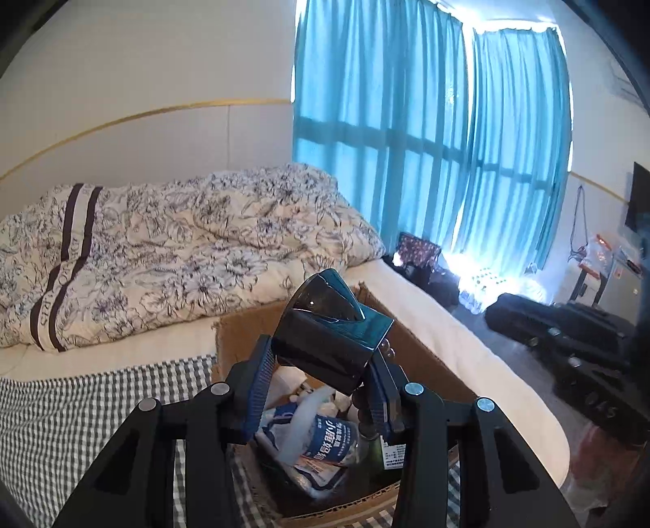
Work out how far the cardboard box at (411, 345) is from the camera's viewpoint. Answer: 11.5 in.
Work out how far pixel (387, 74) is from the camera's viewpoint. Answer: 45.5 in.
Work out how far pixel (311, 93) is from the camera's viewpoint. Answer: 43.4 in.
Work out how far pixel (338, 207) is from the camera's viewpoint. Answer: 29.3 in.
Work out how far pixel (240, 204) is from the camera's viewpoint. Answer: 27.7 in.
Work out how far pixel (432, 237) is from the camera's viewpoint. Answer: 80.1 in.
